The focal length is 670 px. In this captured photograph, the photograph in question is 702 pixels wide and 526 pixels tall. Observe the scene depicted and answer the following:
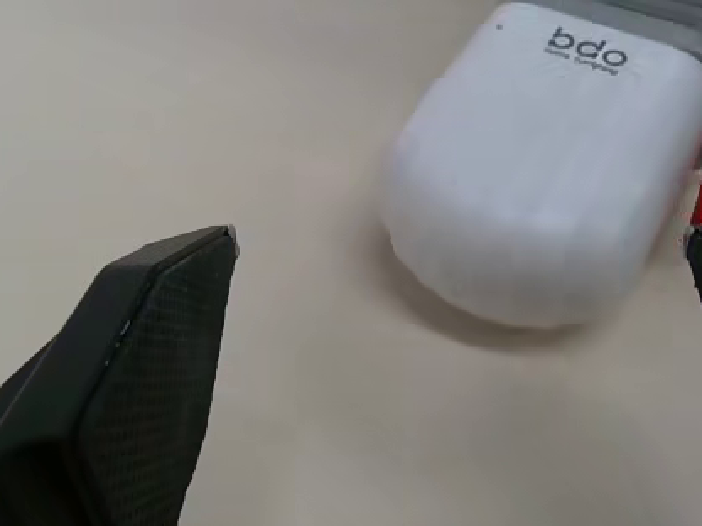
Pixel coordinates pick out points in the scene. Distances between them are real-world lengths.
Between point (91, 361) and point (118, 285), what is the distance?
0.038 ft

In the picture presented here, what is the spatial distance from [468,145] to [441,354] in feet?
0.144

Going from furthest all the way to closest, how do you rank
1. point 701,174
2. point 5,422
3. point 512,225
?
point 701,174
point 512,225
point 5,422

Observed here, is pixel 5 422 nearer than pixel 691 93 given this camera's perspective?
Yes

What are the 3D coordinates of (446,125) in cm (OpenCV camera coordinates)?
(2.1, -3.0, 14.1)

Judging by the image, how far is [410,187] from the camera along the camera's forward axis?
0.139 meters

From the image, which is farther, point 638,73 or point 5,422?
point 638,73

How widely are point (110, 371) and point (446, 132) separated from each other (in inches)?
3.72

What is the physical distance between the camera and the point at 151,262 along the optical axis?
0.259 ft

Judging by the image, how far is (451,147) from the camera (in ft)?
0.450

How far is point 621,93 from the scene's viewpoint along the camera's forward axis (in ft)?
0.455

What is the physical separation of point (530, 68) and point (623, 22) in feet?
0.108

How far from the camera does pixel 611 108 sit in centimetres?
13.6

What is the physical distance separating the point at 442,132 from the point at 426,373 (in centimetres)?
5.1

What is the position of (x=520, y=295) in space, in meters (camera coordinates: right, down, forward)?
(0.034, 0.007, 0.133)

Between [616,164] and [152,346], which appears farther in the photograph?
[616,164]

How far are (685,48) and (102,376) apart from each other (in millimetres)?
149

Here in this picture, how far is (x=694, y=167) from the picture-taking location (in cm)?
15.8

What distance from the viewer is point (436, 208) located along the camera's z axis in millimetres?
134

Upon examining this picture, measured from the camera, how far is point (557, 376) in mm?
132

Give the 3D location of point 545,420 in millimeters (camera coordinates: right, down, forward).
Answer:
(37, 30, 125)

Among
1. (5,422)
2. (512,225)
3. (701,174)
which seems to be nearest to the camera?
(5,422)

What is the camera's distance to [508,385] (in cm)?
13.3
